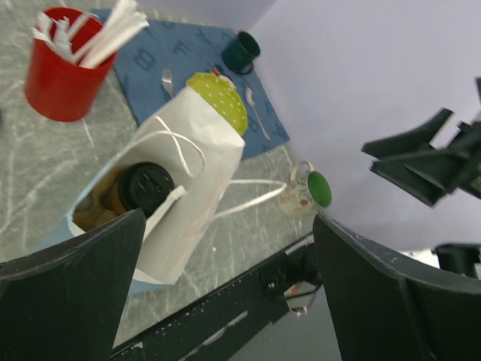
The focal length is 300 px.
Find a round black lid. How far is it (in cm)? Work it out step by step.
Position in the image: (146, 183)
Edges: (125, 208), (161, 167)
Span in the image = sqrt((161 - 125)^2 + (208 - 167)^2) = 55 px
Physical span: about 8.2 cm
Distance = focal length * physical span / span in the image = 300 * 8.2 / 55 = 44.7 cm
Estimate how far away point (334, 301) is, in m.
0.12
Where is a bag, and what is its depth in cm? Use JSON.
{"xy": [201, 163], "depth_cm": 42.8}
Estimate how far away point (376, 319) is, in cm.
7.9
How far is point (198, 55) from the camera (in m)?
0.81
